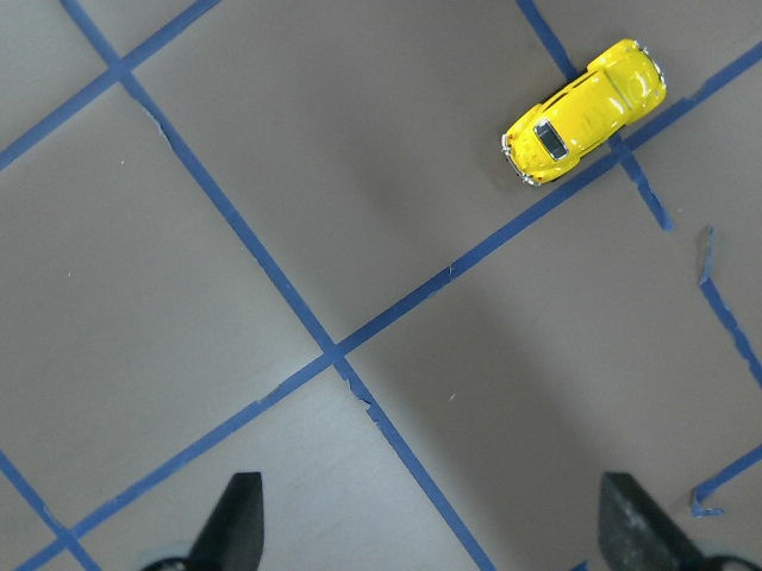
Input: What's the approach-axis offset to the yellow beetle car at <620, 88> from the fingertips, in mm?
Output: 223
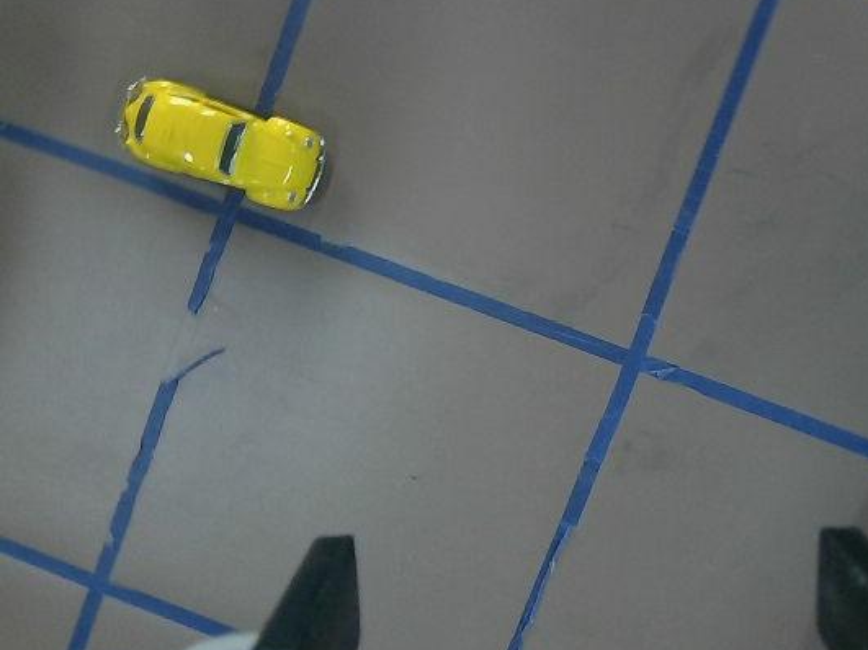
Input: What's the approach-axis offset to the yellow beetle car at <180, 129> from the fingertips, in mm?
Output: 248
